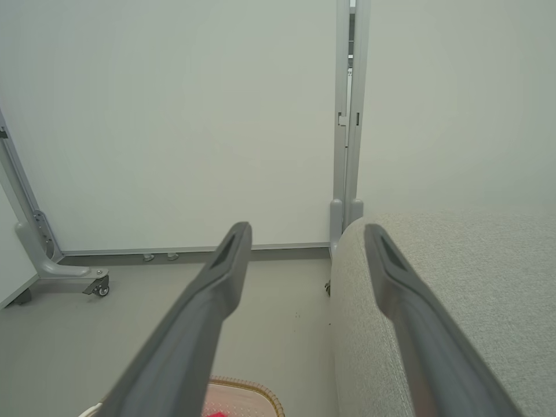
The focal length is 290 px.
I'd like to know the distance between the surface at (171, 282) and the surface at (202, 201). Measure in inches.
11.2 in

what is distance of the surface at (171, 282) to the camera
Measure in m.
Roughly 0.940 m from the viewpoint.

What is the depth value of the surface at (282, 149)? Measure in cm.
I'd estimate 83.6 cm.

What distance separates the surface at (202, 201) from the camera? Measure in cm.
Approximately 91.3 cm.

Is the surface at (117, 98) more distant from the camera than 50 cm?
Yes

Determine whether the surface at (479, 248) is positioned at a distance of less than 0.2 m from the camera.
No

